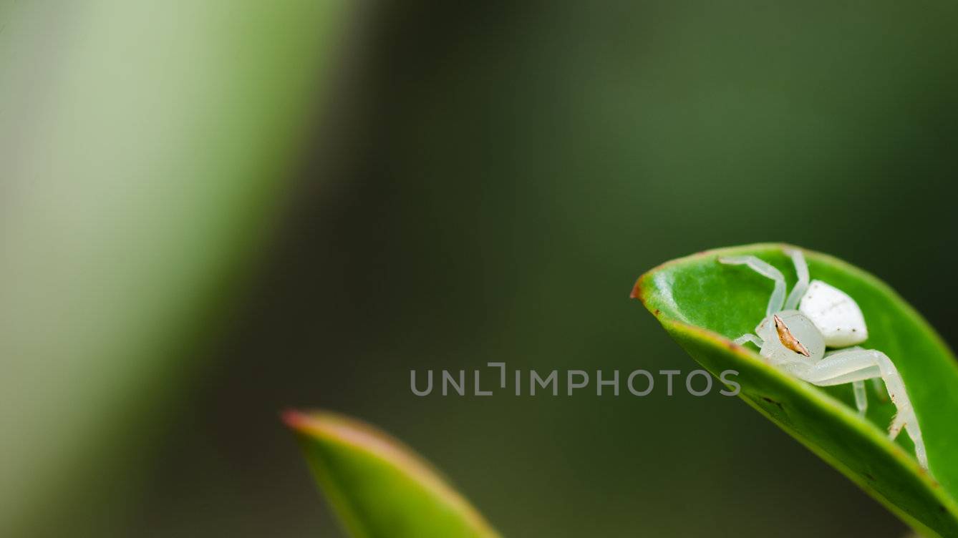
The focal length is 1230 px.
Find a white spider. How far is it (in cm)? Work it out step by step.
Position in the image: (818, 333)
Edges: (722, 257), (926, 449)
Apparent size = √((926 − 722)² + (449 − 257)²) = 280 px
True size ≈ 1.7 cm
Depth = focal length × true size ÷ apparent size = 1230 × 1.7 ÷ 280 = 7.5 cm
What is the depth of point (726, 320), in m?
0.066
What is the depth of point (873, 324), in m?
0.071
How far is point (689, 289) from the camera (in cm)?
6.4
